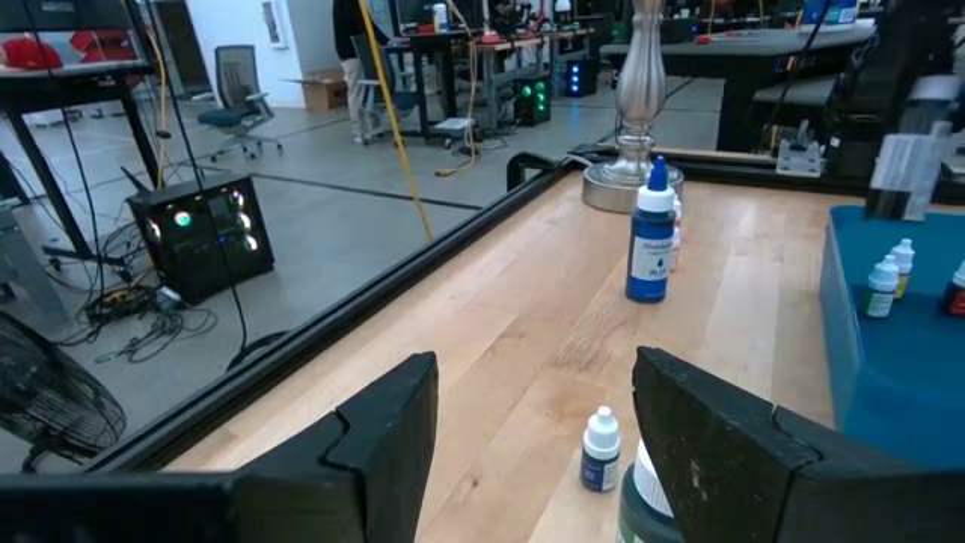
Looking at this photo, what's the depth of the small bottle at (x=600, y=436)?

about 23.4 centimetres

How much up-down offset separates the small bottle at (x=600, y=436) from the TCP's approach line in the tool frame?

9.7 centimetres down

Which of the blue-labelled bottle at (x=652, y=231) and the tiny bottle at (x=902, y=254) is closer to the fingertips of the robot arm?

the blue-labelled bottle

